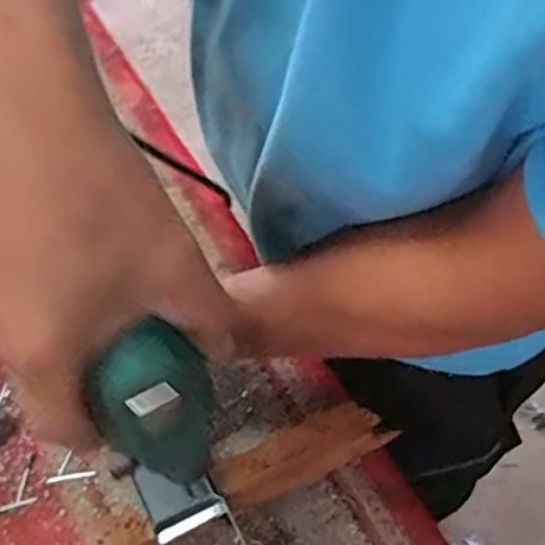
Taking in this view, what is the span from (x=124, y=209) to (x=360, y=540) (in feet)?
1.075

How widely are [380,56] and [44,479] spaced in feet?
1.352

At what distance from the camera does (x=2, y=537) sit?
1.632ft

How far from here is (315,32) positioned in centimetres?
26.4

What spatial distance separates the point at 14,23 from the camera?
23.9 centimetres

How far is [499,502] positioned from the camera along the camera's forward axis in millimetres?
1280

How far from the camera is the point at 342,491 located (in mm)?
497

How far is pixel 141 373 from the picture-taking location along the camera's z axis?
25.8 cm

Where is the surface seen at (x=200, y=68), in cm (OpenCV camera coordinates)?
(-3.7, -10.8, 41.4)

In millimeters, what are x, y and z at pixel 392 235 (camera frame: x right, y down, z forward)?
(54, -15, 312)

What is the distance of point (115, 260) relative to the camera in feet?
0.825

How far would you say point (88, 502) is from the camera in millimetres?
507

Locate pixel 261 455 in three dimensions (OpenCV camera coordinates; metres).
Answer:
(-0.008, 0.129, 0.476)

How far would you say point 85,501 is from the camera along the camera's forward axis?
1.666 ft

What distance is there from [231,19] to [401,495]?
332 mm
